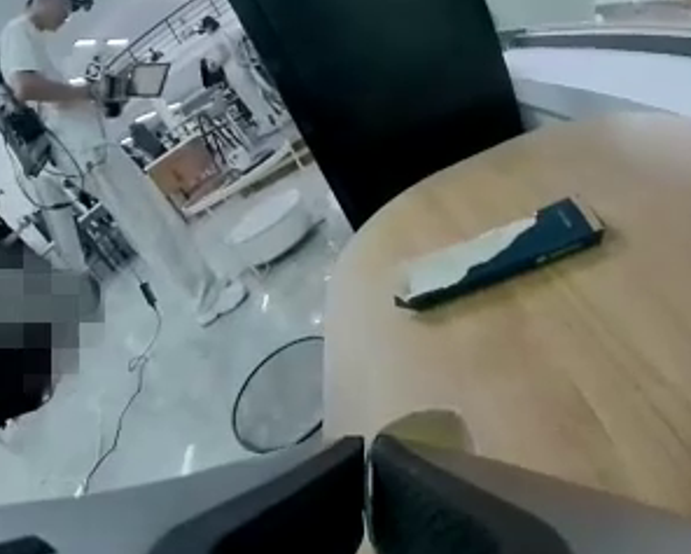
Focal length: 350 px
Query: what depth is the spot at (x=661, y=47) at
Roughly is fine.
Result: 61 centimetres.
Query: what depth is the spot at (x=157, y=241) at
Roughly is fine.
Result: 136 centimetres.
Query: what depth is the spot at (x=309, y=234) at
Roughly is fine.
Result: 178 centimetres.
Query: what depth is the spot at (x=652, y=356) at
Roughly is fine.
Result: 16 centimetres.
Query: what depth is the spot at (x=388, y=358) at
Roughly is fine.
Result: 27 centimetres.
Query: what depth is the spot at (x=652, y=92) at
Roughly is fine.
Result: 51 centimetres.
